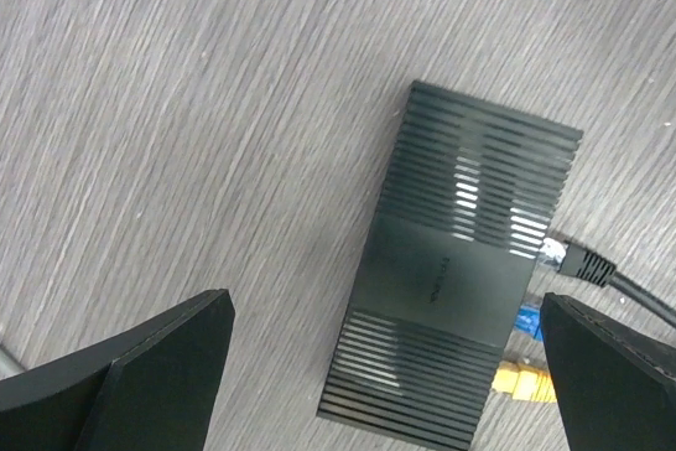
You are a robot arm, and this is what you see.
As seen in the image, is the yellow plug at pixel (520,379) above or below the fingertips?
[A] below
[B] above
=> [A] below
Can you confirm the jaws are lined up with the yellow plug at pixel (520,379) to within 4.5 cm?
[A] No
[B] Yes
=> [A] No
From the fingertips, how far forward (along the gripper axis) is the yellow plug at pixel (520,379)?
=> 1.6 cm
